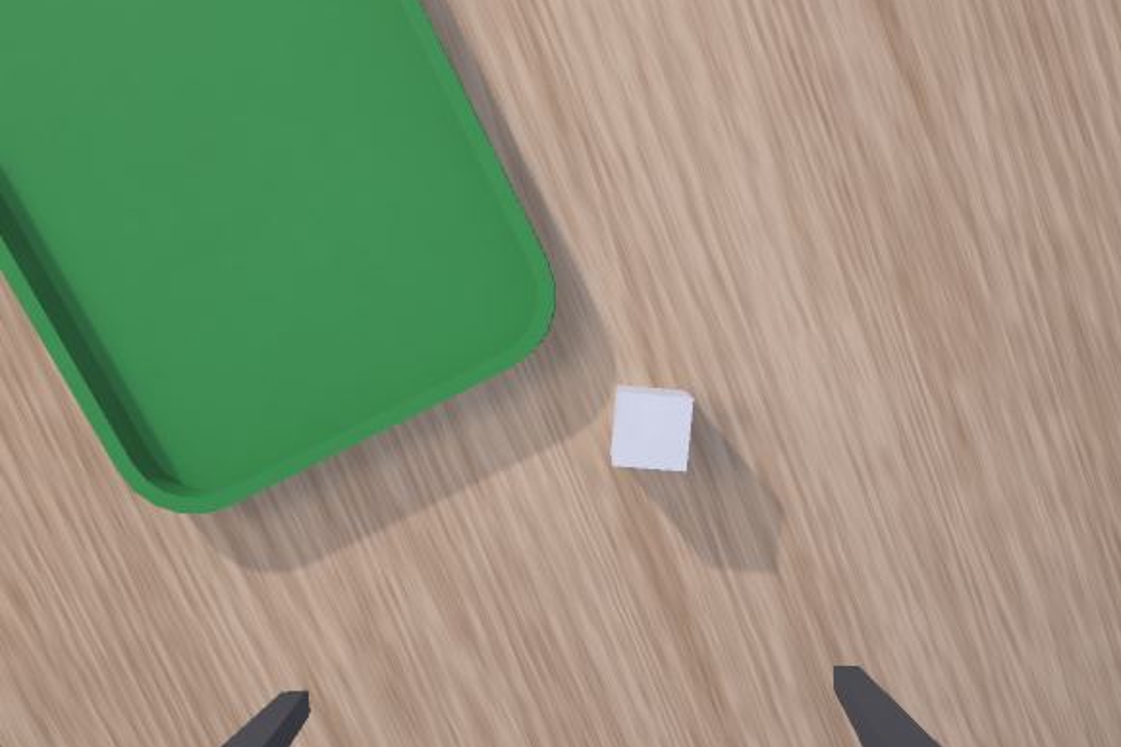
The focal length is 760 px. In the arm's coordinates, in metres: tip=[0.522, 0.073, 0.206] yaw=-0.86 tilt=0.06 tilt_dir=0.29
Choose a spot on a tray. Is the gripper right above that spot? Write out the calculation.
Tray: pixel (247, 199)
Going straight down, the gripper lands at: (581, 495)
Gap right in the picture ≈ -0.114 m
Gap up in the picture ≈ 0.115 m
Picture right, in the arm's axes = (cos(yaw), sin(yaw)) = (cos(-0.86), sin(-0.86)) = (0.652, -0.758)
Picture up, in the arm's axes = (-sin(yaw), cos(yaw)) = (0.758, 0.652)
Move = gap right × picture right + gap up × picture up = -0.114 × (0.652, -0.758) + 0.115 × (0.758, 0.652) = (0.013, 0.161) m
New position = tip + move = (0.522, 0.073) + (0.013, 0.161) = (0.535, 0.234) m
Distance to move = √(0.013² + 0.161²) = 0.162 m
Lined up (within 0.02 m)? 0.162 ≥ 0.02, so no
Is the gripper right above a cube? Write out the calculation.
Cube: pixel (651, 427)
Going straight down, the gripper lands at: (581, 495)
Gap right in the picture ≈ 0.025 m
Gap up in the picture ≈ 0.030 m
Picture right, in the arm's axes = (cos(yaw), sin(yaw)) = (cos(-0.86), sin(-0.86)) = (0.652, -0.758)
Picture up, in the arm's axes = (-sin(yaw), cos(yaw)) = (0.758, 0.652)
Move = gap right × picture right + gap up × picture up = 0.025 × (0.652, -0.758) + 0.030 × (0.758, 0.652) = (0.039, 0.001) m
New position = tip + move = (0.522, 0.073) + (0.039, 0.001) = (0.561, 0.074) m
Distance to move = √(0.039² + 0.001²) = 0.039 m
Lined up (within 0.02 m)? 0.039 ≥ 0.02, so no
